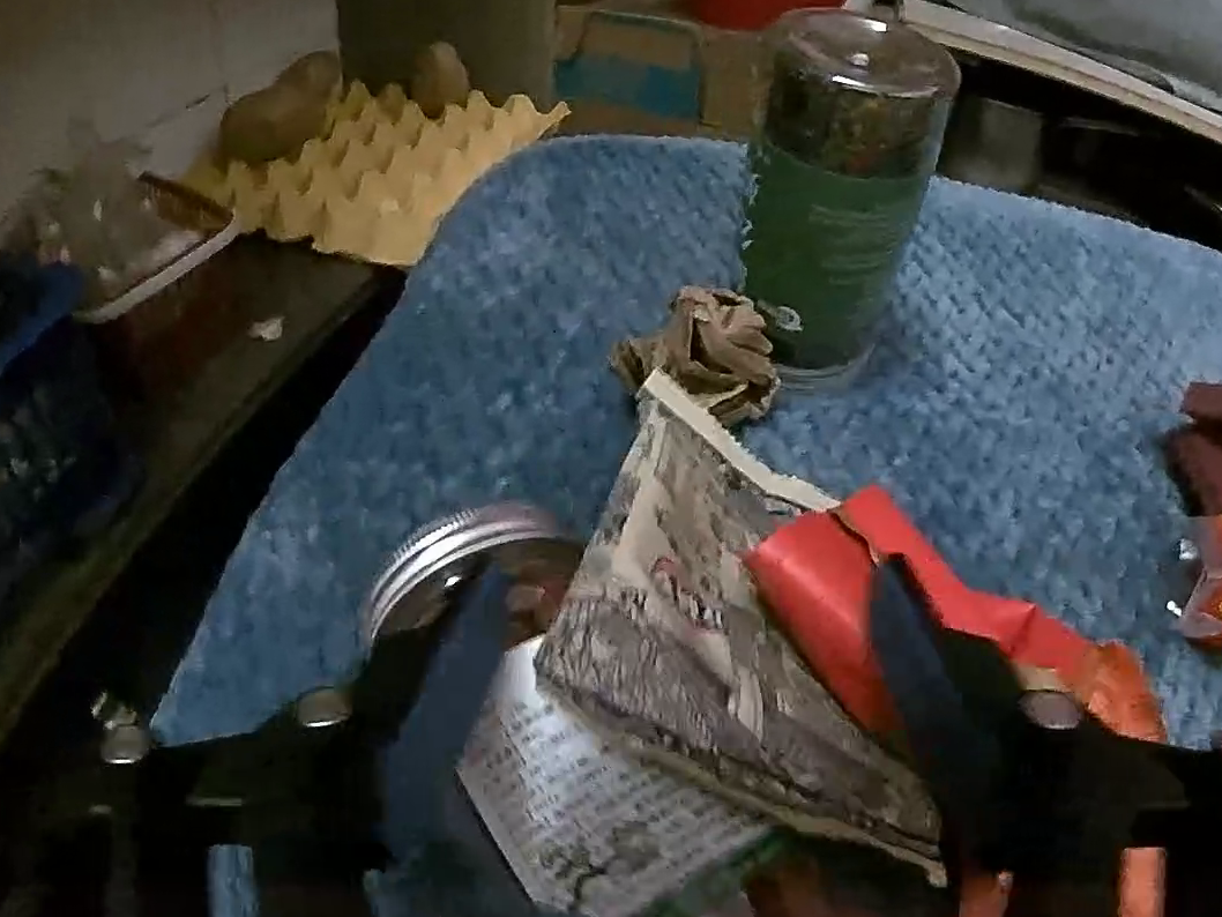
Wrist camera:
Is the green jar narrow enough for the jaws at an opening of 2 centimeters? True or false? Answer: False.
Keeping the camera still, which direction would the green jar have to move to be centred left-to-right in the image? Answer left or right. Answer: Left.
